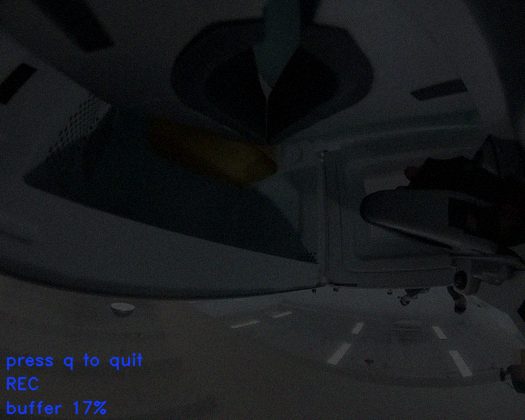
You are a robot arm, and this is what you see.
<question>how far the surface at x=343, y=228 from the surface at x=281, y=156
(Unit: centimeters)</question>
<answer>Around 15.3 centimetres.</answer>
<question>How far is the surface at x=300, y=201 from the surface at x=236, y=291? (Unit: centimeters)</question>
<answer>That's roughly 23.2 centimetres.</answer>
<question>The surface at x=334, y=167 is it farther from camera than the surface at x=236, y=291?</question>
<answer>yes</answer>
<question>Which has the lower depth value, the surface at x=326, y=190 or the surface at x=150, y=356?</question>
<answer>Pretty sure it's the surface at x=326, y=190.</answer>
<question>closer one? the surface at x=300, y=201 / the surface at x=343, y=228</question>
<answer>The surface at x=343, y=228 sits closer.</answer>
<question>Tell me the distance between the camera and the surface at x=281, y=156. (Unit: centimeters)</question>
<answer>Roughly 26.9 centimetres from the viewpoint.</answer>
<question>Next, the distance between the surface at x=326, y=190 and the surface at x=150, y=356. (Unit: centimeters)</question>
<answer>Estimated: 482.0 centimetres.</answer>
